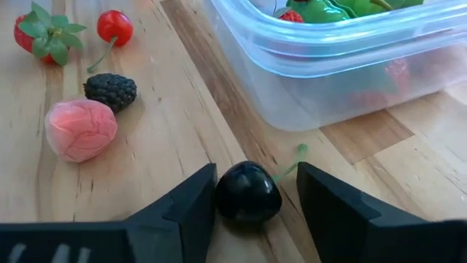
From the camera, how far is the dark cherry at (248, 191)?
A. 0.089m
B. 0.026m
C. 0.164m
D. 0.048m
A
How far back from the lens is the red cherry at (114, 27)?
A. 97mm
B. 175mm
B
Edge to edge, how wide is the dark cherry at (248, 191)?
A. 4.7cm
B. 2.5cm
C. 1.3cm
B
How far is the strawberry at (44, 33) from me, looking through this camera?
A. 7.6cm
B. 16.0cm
B
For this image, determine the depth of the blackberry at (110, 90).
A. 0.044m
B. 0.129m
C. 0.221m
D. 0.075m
B
